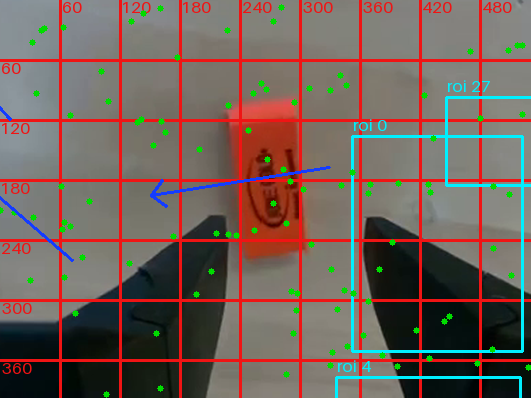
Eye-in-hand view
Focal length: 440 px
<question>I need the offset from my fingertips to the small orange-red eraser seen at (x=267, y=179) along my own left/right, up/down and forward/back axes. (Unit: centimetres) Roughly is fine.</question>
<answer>Left: 1 cm, then up: 0 cm, then forward: 3 cm</answer>
